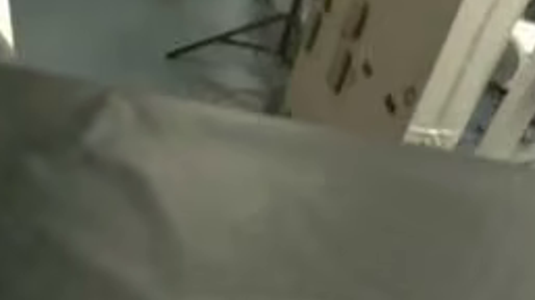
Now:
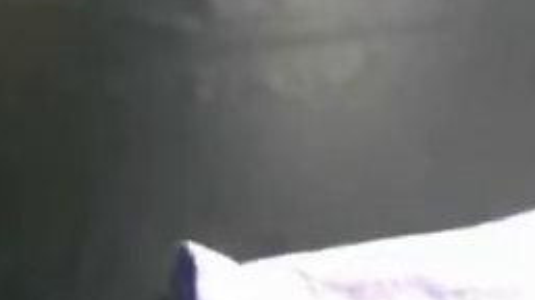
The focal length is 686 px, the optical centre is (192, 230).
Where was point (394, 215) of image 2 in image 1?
out of view
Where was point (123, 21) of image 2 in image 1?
[42, 245]
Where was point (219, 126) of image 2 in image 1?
out of view
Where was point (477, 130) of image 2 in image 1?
out of view
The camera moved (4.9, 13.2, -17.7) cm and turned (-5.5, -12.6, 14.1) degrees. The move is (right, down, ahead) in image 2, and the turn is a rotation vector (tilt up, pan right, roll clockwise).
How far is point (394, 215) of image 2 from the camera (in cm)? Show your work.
Same point in image 1: out of view, so can't triangulate
Depth by eye ~ 32.3 cm
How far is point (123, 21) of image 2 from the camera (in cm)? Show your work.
Same point in image 1: (42, 245)
Lens distortion: small
Corrected for the turn = (42, 245) rotated by (5.5, 12.6, -14.1) degrees = (194, 197)
Parallax in y = 197 - 21 = 176 px
Pixels from centre = 197 - 230 = -33 px
Depth = (focal length * move down - pixels from centre * move ahead) / parallax = (686 * 13.2 - (-33) * (-17.7)) / 176 = (9055.2 - 584.1) / 176 = 8471.1 / 176 = 48.1 cm
